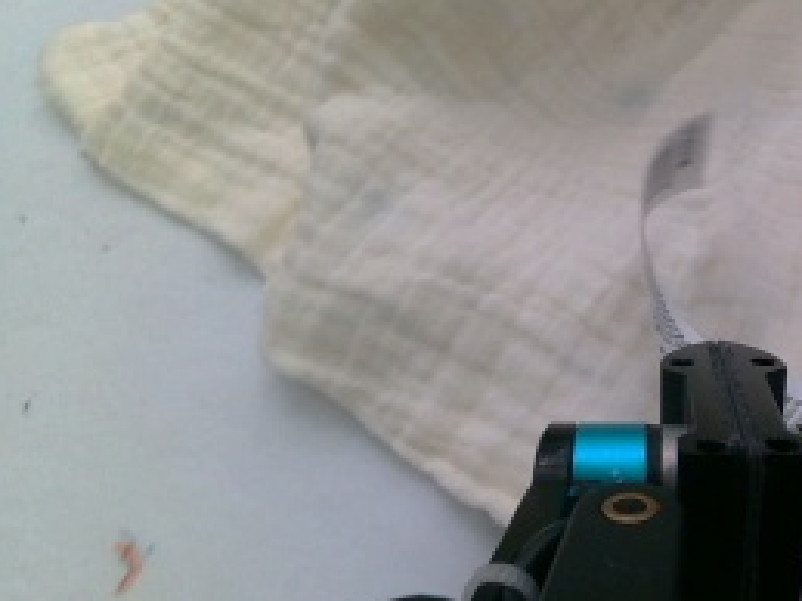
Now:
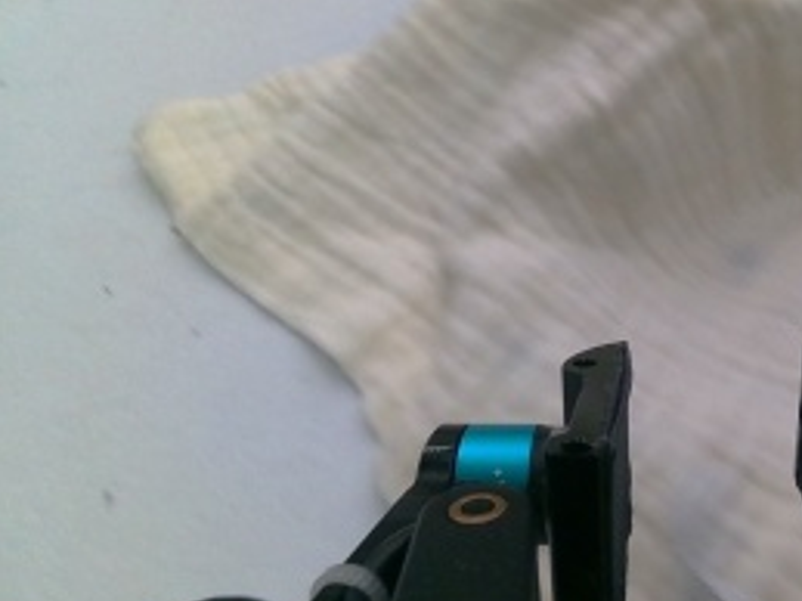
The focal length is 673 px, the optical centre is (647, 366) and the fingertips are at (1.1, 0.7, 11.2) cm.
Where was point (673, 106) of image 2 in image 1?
out of view
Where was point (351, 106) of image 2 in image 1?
[235, 1]
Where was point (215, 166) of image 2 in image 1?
[115, 85]
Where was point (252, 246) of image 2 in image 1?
[152, 155]
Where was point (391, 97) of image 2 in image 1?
out of view
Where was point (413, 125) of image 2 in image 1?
[295, 10]
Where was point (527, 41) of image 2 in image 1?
out of view
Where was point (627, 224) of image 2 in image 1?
[502, 73]
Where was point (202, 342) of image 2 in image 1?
[112, 255]
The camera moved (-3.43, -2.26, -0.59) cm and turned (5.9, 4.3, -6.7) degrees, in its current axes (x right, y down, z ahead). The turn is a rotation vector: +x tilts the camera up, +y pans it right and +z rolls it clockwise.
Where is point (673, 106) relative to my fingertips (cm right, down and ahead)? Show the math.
In image 1: out of view, so can't triangulate
Depth by eye ≈ 22.4 cm
Right of the camera = (x - centre x) × depth / focal length = (673 - 647) × 22.4 / 673 = 0.9 cm
Down from the camera = (y - centre y) × depth / focal length = (106 - 366) × 22.4 / 673 = -8.7 cm
From the fingertips = (right, down, depth) - fingertips = (0.9, -8.7, 22.4) - (1.1, 0.7, 11.2) = (-0.2, -9.4, 11.2) cm
Between the fingers? no
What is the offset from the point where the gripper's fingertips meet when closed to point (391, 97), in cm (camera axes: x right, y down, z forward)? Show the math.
In image 1: out of view, so can't triangulate
Depth by eye ≈ 23.1 cm
Right of the camera = (x - centre x) × depth / focal length = (391 - 647) × 23.1 / 673 = -8.8 cm
Down from the camera = (y - centre y) × depth / focal length = (97 - 366) × 23.1 / 673 = -9.2 cm
From the fingertips = (right, down, depth) - fingertips = (-8.8, -9.2, 23.1) - (1.1, 0.7, 11.2) = (-9.9, -9.9, 11.9) cm
Between the fingers? no
